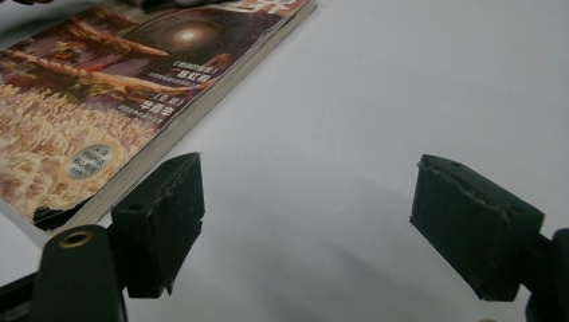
What distance is the spot at pixel (x=309, y=281) from the camera at, in mm?
=> 112 mm
I want to know how far the spot at pixel (x=161, y=148) is from the camera. (Unit: mm)
=> 148 mm
I want to know how far the spot at pixel (x=422, y=124) is from the camera. (Unit: mm)
=> 165 mm
What's the distance to the spot at pixel (x=132, y=142) from the camera position, in mm?
=> 147 mm
I want to know how far the spot at pixel (x=285, y=74) is from the camera. (Unit: mm)
=> 194 mm
Which one is closer up, the spot at pixel (x=22, y=22) or the spot at pixel (x=513, y=42)?
=> The spot at pixel (x=513, y=42)
